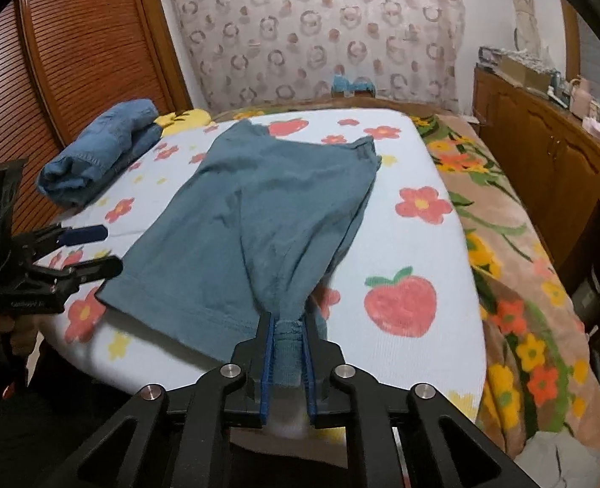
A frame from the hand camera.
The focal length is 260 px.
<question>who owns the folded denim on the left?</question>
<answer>can't tell from the photo</answer>
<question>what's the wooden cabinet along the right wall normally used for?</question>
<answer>storing household things</answer>
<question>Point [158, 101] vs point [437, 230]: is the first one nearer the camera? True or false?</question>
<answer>false</answer>
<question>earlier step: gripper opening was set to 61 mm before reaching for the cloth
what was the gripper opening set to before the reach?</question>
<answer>it was set to 61 mm.</answer>
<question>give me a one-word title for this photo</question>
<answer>laundry</answer>
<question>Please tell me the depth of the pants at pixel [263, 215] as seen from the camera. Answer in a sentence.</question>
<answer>I'd say 8.8 inches.</answer>
